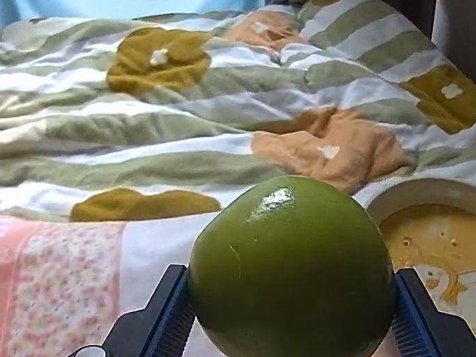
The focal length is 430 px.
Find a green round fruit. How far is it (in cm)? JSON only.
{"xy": [289, 273], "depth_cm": 9.1}
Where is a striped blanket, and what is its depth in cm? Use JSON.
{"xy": [58, 119], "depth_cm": 78.1}
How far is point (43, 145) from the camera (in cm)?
74.6
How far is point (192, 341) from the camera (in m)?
0.32
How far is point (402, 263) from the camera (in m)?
0.39
